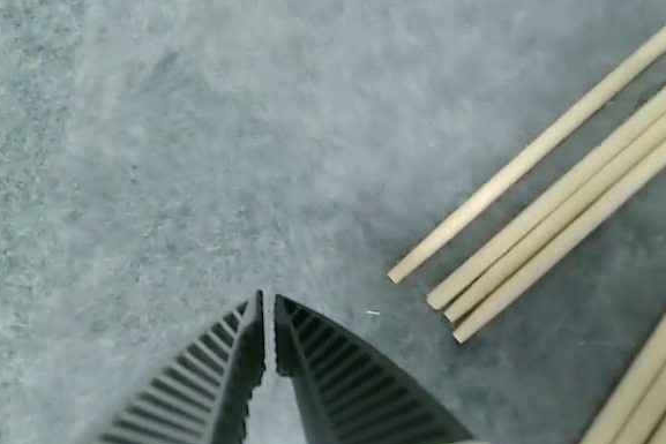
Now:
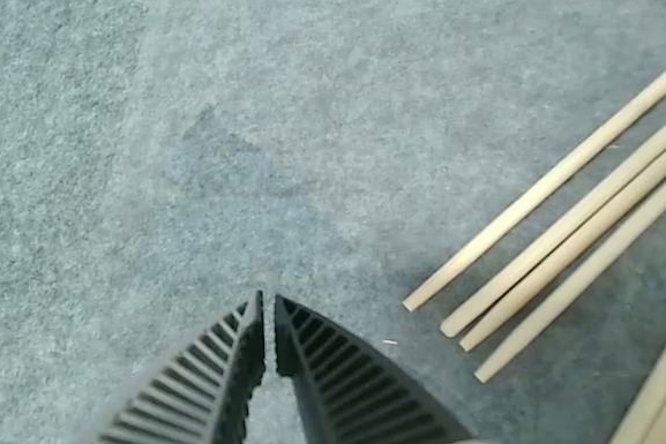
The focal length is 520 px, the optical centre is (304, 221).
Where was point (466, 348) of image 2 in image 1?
[452, 319]
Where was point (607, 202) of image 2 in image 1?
[602, 163]
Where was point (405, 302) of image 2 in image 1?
[389, 274]
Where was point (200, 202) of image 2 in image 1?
[165, 163]
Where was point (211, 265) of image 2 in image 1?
[180, 232]
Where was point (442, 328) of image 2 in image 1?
[428, 299]
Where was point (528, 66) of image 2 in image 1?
[520, 7]
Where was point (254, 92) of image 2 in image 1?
[217, 35]
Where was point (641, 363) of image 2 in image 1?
[626, 332]
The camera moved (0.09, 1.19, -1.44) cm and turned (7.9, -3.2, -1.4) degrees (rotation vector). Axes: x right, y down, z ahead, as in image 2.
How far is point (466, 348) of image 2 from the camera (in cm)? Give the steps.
Match in image 1: (452, 319)
Lens distortion: small
With the camera's turn undone = (452, 319) rotated by (-7.9, 3.2, 1.4) degrees = (487, 402)
Shift in y = 402 - 348 = 54 px
Pixels from centre = 402 - 221 = 181 px
Depth = (focal length × move down - pixels from centre × move ahead) / shift = (520 × 1.19 - 181 × (-1.44)) / 54 = (618.8 - (-260.64)) / 54 = 879.44 / 54 = 16.3 cm
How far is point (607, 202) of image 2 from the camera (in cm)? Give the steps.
Match in image 1: (602, 163)
Lens distortion: small
With the camera's turn undone = (602, 163) rotated by (-7.9, 3.2, 1.4) degrees = (641, 242)
Shift in y = 242 - 202 = 40 px
Pixels from centre = 242 - 221 = 21 px
Depth = (focal length × move down - pixels from centre × move ahead) / shift = (520 × 1.19 - 21 × (-1.44)) / 40 = (618.8 - (-30.24)) / 40 = 649.04 / 40 = 16.2 cm
